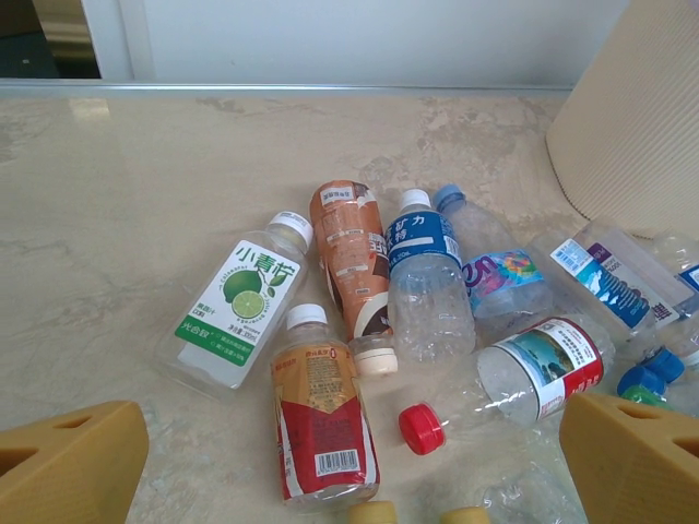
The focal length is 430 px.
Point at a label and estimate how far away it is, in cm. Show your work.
Location: (226, 322)
Opposite edges: (209, 286), (271, 317)
Size in the image = sqrt((271 - 209)**2 + (317 - 286)**2) = 69 px
Physical size ~ 5.1 cm
Depth = focal length * physical size / size in the image = 430 * 5.1 / 69 = 31.8 cm
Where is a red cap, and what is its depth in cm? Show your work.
Location: (418, 423)
Opposite edges: (404, 437), (439, 420)
Size in the image = sqrt((439 - 404)**2 + (437 - 420)**2) = 39 px
Physical size ~ 2.7 cm
Depth = focal length * physical size / size in the image = 430 * 2.7 / 39 = 29.8 cm
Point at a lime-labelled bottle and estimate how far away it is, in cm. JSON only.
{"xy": [210, 349], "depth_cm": 28.0}
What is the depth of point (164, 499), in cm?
26.2
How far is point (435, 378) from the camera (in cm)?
35.0
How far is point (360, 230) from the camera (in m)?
0.34
